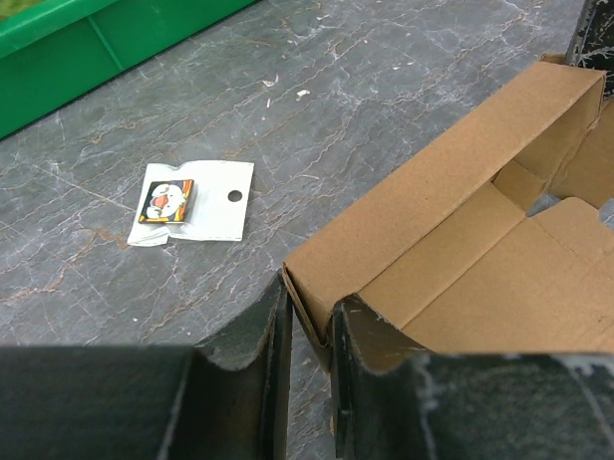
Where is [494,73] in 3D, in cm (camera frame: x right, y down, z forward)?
(12.2, -10.2, 24.8)

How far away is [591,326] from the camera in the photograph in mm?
174

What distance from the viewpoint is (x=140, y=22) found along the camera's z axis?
249 millimetres

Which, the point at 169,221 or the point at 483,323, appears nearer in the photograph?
the point at 483,323

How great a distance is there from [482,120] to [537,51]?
176 mm

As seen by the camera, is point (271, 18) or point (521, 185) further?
point (271, 18)

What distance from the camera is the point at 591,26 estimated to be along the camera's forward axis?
4.82 inches

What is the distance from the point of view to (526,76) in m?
0.138

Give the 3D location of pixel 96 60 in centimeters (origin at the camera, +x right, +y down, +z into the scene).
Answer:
(-13.5, -10.9, 25.1)

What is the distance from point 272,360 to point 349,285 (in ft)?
0.130

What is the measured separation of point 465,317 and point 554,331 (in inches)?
1.56

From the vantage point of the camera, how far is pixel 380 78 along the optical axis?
0.833 feet

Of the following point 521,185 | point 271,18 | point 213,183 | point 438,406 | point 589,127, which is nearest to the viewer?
point 438,406

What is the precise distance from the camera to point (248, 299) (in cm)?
19.5

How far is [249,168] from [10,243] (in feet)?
0.460

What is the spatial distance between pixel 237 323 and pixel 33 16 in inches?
8.66

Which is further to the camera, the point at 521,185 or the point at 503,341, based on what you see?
the point at 521,185

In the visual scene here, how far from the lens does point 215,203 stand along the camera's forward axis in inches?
8.37

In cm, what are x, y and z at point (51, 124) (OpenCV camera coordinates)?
(-16.8, -6.9, 25.9)

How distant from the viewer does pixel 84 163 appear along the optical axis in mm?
243

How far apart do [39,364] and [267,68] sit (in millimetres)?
263

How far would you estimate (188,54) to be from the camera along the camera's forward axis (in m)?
0.279

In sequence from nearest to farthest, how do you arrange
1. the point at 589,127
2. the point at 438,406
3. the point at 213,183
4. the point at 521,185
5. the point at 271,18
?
the point at 438,406 < the point at 589,127 < the point at 521,185 < the point at 213,183 < the point at 271,18
